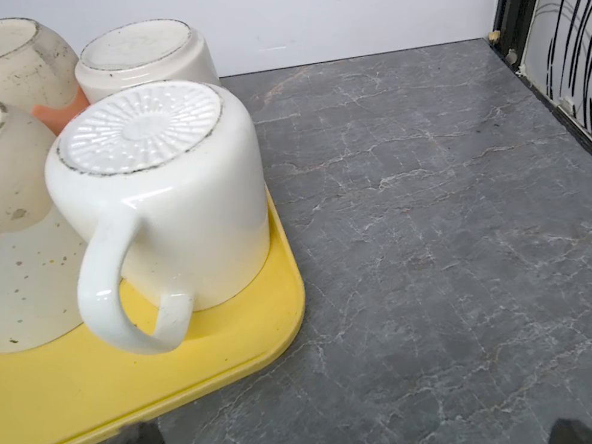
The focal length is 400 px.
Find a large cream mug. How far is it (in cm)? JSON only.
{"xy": [155, 182], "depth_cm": 16.1}
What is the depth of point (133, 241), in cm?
15.6
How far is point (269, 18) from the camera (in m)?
0.41
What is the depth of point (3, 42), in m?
0.24
